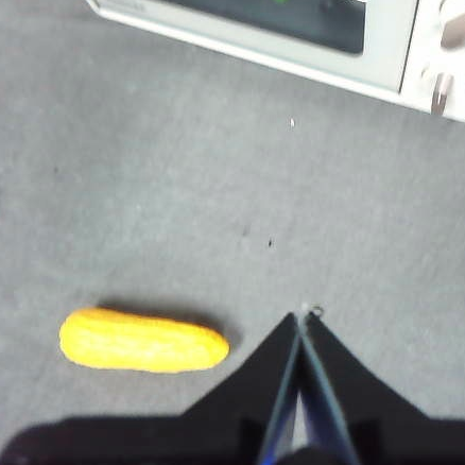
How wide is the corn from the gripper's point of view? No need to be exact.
Around 4 cm, I'd say.
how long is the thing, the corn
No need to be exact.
Around 13 cm, longest side.
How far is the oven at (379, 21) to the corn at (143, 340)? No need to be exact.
29 cm or so.
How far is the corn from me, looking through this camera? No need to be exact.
Roughly 37 cm.
